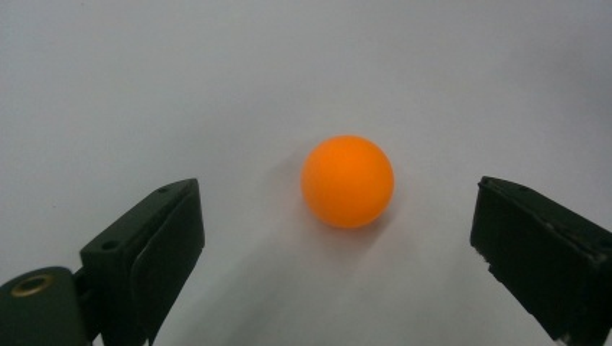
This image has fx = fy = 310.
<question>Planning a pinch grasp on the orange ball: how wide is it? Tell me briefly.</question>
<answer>The real-world width of the orange ball is close to 37 mm.</answer>
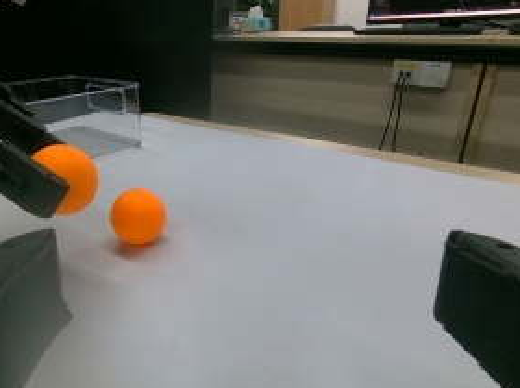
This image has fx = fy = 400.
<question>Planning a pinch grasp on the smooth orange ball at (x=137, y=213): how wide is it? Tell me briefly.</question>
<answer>The real-world width of the smooth orange ball at (x=137, y=213) is close to 37 mm.</answer>
